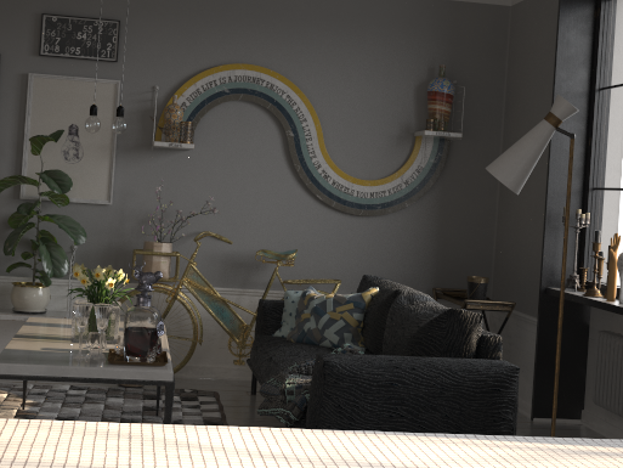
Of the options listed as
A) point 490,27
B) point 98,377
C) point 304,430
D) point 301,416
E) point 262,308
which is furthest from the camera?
point 490,27

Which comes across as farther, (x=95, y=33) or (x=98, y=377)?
(x=95, y=33)

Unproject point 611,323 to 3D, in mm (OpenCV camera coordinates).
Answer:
(1709, 510, 6161)

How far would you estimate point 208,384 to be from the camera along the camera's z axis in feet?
22.5

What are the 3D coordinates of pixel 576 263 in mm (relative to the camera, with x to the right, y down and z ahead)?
(1534, 167, 6246)

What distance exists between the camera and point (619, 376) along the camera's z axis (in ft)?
19.1

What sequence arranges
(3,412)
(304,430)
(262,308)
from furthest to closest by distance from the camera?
(262,308) → (3,412) → (304,430)

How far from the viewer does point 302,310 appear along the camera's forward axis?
612 cm

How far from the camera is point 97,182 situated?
690cm

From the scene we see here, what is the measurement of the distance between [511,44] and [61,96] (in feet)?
9.89

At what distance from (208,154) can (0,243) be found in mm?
1437

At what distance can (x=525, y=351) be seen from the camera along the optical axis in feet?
21.9

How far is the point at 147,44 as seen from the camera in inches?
272

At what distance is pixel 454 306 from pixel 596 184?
1.45 meters

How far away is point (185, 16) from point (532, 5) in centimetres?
225

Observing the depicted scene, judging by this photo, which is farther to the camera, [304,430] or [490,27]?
[490,27]

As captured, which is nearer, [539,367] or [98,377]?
[98,377]

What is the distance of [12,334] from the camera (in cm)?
688

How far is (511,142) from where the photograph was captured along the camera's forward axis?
7136 mm

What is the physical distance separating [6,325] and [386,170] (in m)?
2.67

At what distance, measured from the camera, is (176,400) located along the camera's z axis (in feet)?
20.4

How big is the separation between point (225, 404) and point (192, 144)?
1.63m

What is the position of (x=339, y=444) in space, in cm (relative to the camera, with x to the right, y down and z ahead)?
(5, 40, 208)
